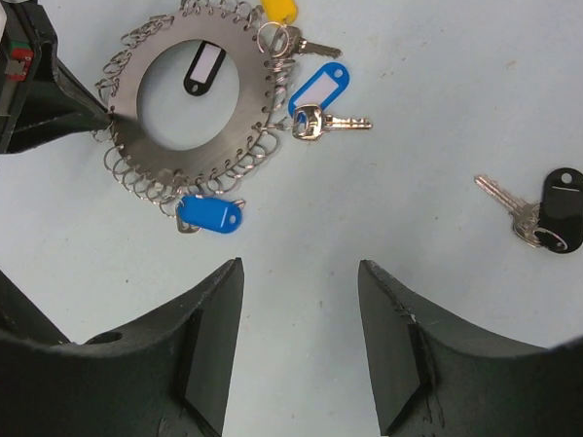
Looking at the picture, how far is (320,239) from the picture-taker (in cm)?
24.5

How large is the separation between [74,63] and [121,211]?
0.482ft

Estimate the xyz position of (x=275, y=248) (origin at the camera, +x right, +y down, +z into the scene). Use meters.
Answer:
(-0.010, 0.020, 0.253)

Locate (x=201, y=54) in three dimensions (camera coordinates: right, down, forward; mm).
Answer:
(-69, -126, 295)

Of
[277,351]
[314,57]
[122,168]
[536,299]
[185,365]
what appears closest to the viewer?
[185,365]

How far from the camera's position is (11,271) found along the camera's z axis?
1.050ft

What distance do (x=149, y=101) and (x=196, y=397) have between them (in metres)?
0.27

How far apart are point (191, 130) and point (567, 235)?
0.25 m

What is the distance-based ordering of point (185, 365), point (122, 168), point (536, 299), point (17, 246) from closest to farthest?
point (185, 365) < point (536, 299) < point (122, 168) < point (17, 246)

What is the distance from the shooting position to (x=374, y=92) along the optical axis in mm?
251

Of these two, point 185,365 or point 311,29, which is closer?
point 185,365

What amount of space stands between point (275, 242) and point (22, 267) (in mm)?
222

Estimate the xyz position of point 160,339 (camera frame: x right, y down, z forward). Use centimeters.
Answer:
(-2.6, 2.4, 7.5)

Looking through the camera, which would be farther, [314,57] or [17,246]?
[17,246]

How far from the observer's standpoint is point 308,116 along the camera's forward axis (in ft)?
0.85

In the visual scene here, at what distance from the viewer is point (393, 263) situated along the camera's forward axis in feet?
0.75

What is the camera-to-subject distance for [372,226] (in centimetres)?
23.6

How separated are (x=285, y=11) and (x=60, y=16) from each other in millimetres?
219

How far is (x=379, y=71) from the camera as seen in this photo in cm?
25.2

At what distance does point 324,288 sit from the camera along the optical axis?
239mm

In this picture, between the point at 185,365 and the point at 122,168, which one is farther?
the point at 122,168

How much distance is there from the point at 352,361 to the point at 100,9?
35.5cm

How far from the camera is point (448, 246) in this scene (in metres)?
0.22
